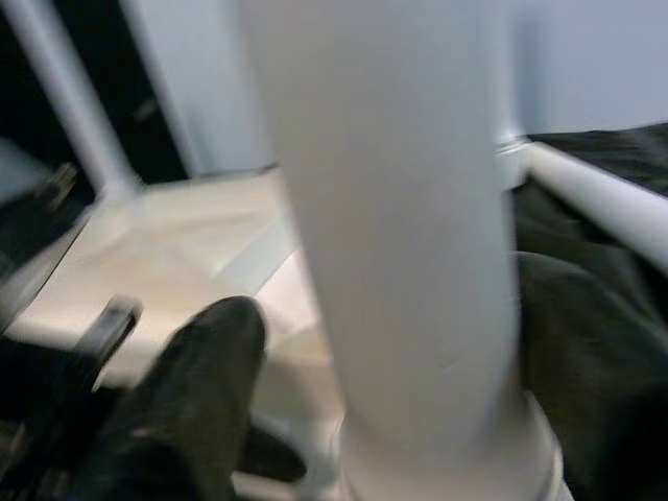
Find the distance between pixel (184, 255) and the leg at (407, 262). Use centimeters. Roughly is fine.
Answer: Roughly 41 cm
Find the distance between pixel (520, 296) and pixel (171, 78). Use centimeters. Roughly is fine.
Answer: Roughly 87 cm
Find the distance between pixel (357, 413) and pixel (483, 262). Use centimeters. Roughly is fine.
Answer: Roughly 4 cm
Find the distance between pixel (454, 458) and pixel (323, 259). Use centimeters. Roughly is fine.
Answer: Roughly 5 cm
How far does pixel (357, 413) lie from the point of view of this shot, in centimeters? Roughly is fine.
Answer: Roughly 8 cm
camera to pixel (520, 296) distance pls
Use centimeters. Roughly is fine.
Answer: Roughly 8 cm
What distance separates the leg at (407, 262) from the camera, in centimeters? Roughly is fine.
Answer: Roughly 7 cm
